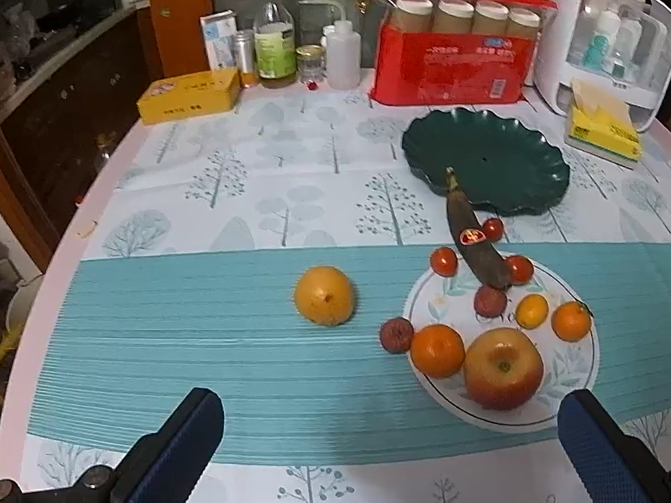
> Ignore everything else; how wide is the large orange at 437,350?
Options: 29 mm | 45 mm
45 mm
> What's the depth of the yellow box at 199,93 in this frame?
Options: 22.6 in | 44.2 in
22.6 in
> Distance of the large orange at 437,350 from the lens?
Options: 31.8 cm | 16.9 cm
31.8 cm
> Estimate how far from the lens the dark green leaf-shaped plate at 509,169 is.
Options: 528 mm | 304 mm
528 mm
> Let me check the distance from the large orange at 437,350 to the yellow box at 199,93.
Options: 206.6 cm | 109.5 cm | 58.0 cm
58.0 cm
